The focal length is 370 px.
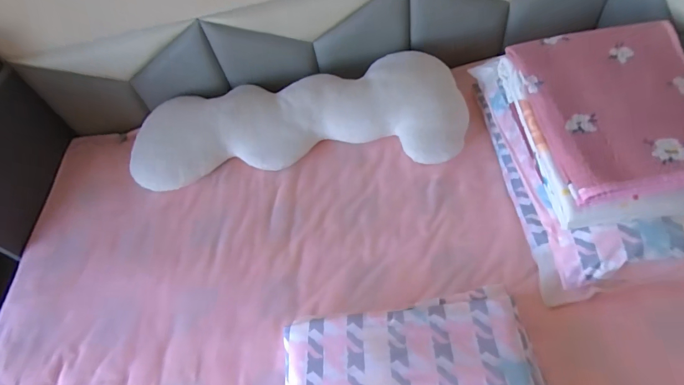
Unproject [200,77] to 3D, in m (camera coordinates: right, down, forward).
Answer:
(-0.409, -0.332, 1.072)

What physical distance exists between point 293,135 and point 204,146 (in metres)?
0.251

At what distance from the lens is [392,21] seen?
1024 millimetres

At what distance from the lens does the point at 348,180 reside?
1.035 metres

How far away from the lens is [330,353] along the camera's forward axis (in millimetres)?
686

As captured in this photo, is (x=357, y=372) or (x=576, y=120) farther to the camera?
(x=576, y=120)

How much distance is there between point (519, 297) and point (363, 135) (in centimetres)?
53.0

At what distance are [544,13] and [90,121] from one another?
4.449 feet

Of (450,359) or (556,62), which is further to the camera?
(556,62)

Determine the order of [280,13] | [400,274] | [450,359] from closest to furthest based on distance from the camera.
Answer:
[450,359] → [400,274] → [280,13]

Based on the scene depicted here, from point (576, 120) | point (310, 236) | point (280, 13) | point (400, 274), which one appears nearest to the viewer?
point (576, 120)

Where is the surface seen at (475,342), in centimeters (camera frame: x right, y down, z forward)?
(23.6, 26.5, 65.5)

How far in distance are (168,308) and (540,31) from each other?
121.7 cm

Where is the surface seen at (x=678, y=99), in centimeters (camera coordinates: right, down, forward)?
(64.0, -17.7, 70.4)

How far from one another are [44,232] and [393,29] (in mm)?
1108

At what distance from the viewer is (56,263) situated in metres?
0.944

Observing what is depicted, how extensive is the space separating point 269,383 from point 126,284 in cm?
43.7

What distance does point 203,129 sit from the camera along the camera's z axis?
3.374 ft

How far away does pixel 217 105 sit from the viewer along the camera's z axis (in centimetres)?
105.3

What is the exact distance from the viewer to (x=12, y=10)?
34.75 inches

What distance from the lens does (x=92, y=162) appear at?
107.4cm

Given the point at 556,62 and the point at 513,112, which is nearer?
the point at 556,62

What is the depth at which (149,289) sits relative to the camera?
0.891 meters
